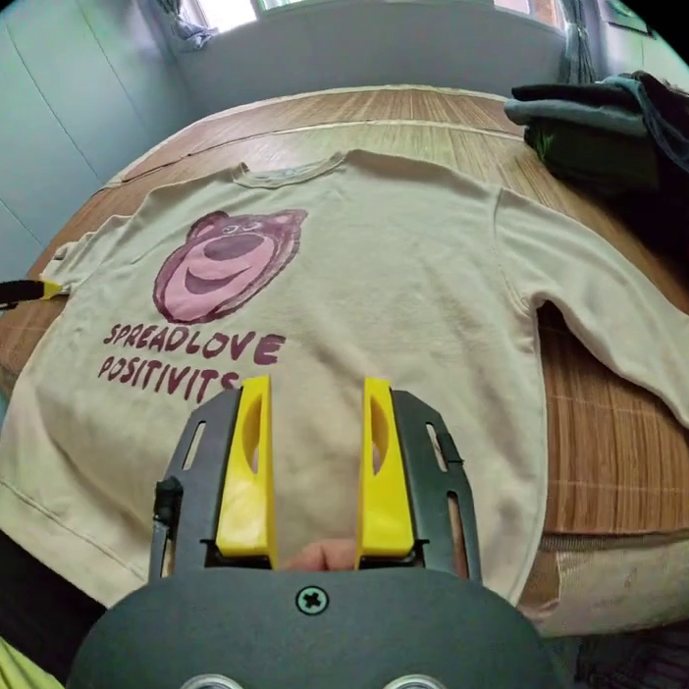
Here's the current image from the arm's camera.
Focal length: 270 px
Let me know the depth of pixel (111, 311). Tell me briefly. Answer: The distance between the lens and pixel (111, 311) is 26.5 cm.
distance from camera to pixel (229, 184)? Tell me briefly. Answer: The depth of pixel (229, 184) is 37.9 cm.
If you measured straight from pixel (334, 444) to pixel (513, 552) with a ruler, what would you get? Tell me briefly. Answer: The straight-line distance between pixel (334, 444) and pixel (513, 552) is 11.8 cm.
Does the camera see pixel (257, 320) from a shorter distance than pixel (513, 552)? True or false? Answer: false
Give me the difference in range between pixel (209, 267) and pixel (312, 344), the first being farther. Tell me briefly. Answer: Taking pixel (312, 344) as the reference, pixel (209, 267) is farther away by 7.4 cm.
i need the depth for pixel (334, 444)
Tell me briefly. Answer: The distance between the lens and pixel (334, 444) is 15.4 cm.
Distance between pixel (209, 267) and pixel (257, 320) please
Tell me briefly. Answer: Pixel (209, 267) and pixel (257, 320) are 11.2 cm apart.
